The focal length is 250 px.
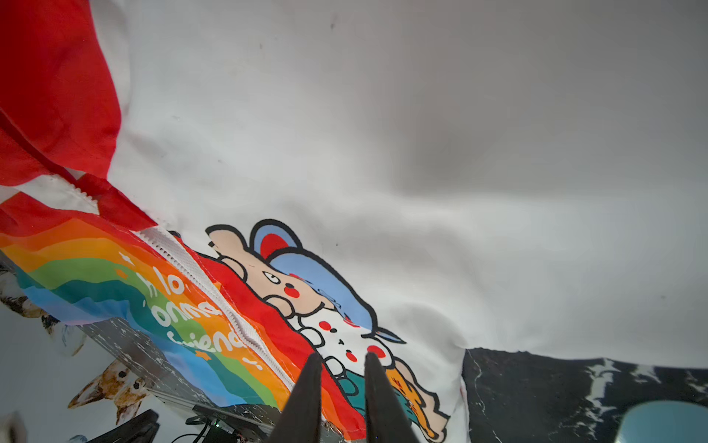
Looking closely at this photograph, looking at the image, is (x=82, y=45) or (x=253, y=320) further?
(x=253, y=320)

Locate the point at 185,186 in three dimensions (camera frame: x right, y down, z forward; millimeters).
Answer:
(-88, -20, 138)

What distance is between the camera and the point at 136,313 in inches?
11.30

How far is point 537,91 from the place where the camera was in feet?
0.250

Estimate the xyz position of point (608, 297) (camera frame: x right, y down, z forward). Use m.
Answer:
(0.109, 0.028, 0.102)

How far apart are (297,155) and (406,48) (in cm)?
5.6

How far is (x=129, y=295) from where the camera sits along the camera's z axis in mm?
271

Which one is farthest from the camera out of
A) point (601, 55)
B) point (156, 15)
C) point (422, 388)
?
point (422, 388)

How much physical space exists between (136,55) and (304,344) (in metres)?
0.198

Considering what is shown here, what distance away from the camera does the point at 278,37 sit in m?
0.087

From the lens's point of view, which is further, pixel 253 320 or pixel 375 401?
pixel 253 320

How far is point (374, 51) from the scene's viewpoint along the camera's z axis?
0.273 ft

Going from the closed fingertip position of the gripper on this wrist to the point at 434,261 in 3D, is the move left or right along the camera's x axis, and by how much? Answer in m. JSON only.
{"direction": "right", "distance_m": 0.043}

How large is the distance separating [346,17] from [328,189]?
2.33 inches

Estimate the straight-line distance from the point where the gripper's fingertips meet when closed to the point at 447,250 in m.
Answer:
0.064

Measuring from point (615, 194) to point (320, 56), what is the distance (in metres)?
0.108

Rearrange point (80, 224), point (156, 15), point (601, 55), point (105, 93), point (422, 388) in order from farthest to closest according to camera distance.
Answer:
point (80, 224) > point (422, 388) > point (105, 93) > point (156, 15) > point (601, 55)

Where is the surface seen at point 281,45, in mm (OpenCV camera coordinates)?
(-22, -59, 88)

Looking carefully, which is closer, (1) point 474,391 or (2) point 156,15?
(2) point 156,15

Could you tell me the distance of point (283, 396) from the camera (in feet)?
0.957

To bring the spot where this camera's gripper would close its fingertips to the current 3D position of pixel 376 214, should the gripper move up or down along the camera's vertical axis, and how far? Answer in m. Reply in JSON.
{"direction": "up", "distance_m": 0.055}

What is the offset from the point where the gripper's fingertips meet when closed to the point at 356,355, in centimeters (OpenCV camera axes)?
(0.9, 4.1, 9.1)

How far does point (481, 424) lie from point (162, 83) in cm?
29.6

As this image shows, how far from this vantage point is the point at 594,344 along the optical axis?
12.2 centimetres

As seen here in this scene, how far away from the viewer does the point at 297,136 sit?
4.12 inches

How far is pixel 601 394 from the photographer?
140mm

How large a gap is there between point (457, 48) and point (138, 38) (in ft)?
0.409
